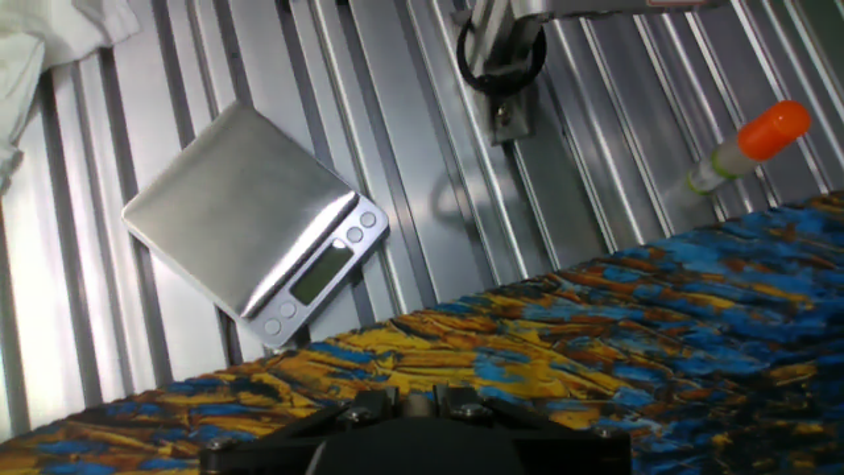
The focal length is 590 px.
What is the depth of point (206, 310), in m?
0.351
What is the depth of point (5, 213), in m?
0.358
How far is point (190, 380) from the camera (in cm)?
33.9
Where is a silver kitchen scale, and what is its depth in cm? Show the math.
Pixel: (247, 215)
Endpoints: (179, 155), (335, 288)
Apparent span = √((335 − 179)² + (288 − 155)²) = 205 px
Real span ≈ 12.3 cm
Depth = focal length × real span ÷ apparent span = 590 × 12.3 ÷ 205 = 35.4 cm
